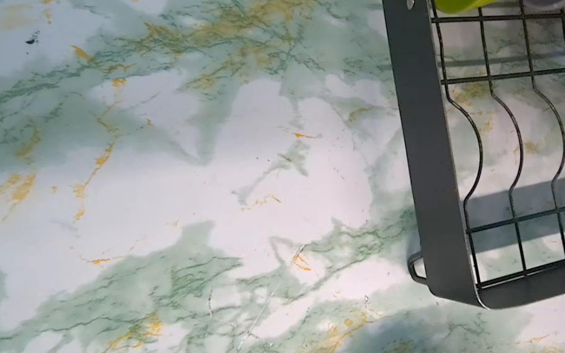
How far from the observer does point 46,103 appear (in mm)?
245

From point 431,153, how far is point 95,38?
191 mm

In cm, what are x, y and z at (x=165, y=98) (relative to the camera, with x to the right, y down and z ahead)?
(-6.3, -4.1, 25.4)

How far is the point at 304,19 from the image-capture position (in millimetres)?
272

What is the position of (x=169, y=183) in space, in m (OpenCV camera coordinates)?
(-0.060, 0.004, 0.248)

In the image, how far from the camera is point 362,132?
26.9cm

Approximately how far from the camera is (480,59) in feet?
0.944

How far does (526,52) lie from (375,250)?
0.184 m

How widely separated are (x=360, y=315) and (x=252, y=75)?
0.503ft

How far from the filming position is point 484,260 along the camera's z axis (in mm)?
270

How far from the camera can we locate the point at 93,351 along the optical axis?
0.758 ft

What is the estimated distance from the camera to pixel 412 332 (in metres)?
0.258

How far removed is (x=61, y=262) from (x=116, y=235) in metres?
0.028

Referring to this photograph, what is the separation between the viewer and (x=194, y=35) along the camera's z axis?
10.25 inches

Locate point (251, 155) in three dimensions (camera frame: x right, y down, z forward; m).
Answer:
(-0.016, -0.012, 0.256)

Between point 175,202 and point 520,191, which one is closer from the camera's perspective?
point 175,202

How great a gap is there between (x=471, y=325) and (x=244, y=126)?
19.4 centimetres

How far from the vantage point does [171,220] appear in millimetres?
245

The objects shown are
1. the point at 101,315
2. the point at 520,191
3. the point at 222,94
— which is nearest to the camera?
the point at 101,315

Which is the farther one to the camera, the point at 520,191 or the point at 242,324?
the point at 520,191

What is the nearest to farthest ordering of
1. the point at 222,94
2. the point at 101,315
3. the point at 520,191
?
the point at 101,315 → the point at 222,94 → the point at 520,191

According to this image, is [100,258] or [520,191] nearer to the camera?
[100,258]

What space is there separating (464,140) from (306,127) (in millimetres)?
113
